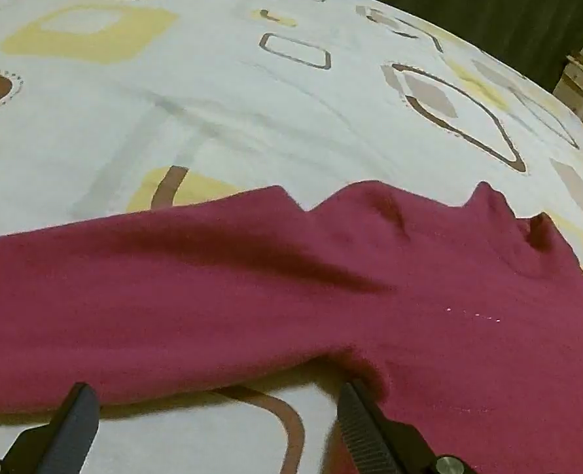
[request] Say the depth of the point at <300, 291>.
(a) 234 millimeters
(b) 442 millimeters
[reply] (a)
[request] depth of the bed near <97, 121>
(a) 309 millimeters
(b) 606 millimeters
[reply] (a)
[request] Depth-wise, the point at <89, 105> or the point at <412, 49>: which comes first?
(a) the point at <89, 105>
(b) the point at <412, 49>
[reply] (a)
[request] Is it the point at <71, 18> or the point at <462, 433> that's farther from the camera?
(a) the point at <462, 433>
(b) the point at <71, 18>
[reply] (b)
